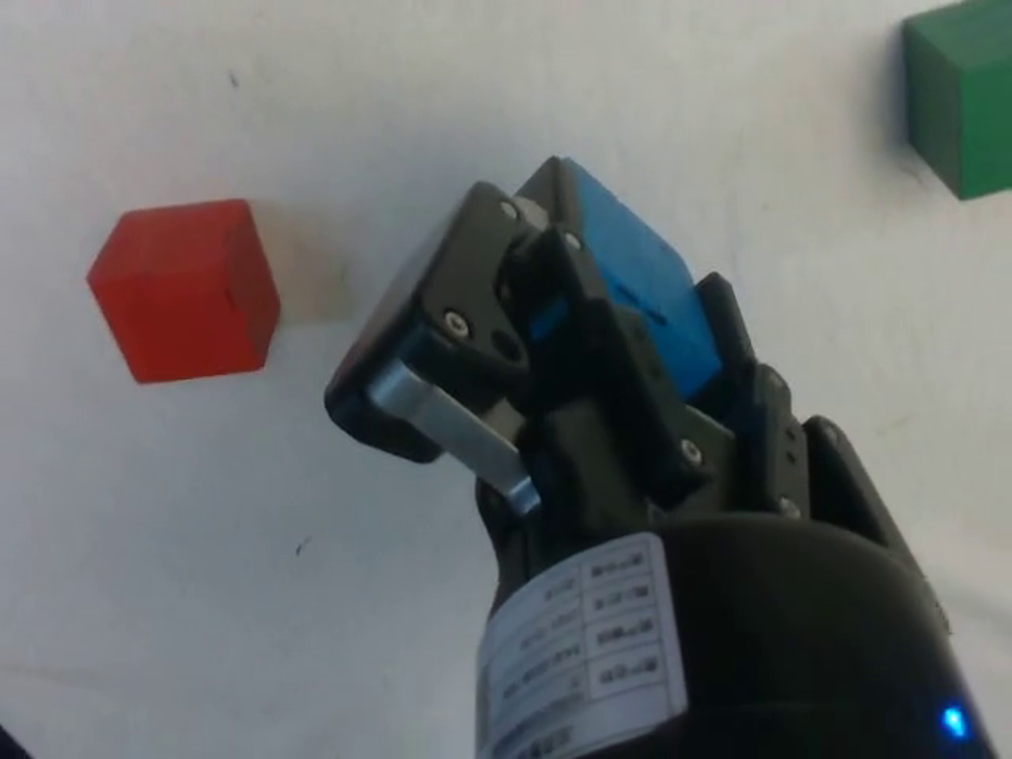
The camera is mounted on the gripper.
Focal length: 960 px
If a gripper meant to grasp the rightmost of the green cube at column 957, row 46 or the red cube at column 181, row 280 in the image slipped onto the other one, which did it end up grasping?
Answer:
the red cube
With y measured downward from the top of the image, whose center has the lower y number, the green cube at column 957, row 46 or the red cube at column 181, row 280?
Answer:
the green cube
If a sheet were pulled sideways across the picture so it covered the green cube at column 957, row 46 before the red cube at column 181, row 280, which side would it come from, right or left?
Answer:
right
